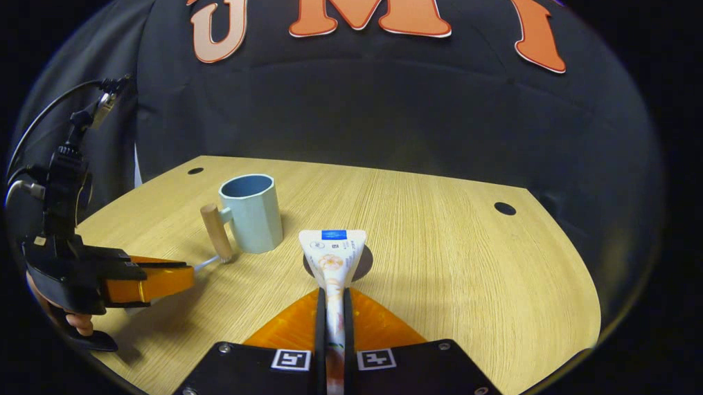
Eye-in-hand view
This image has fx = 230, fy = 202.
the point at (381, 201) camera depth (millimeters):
408
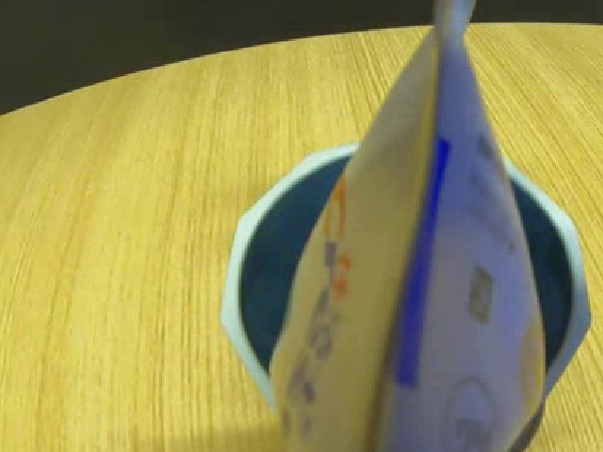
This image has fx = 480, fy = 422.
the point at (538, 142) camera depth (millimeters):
288
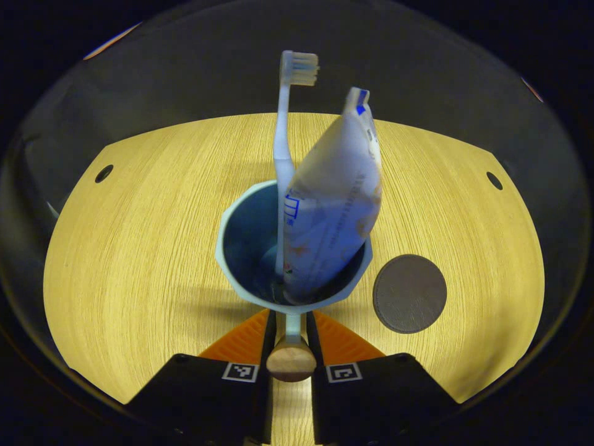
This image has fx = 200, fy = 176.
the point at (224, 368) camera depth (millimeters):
61
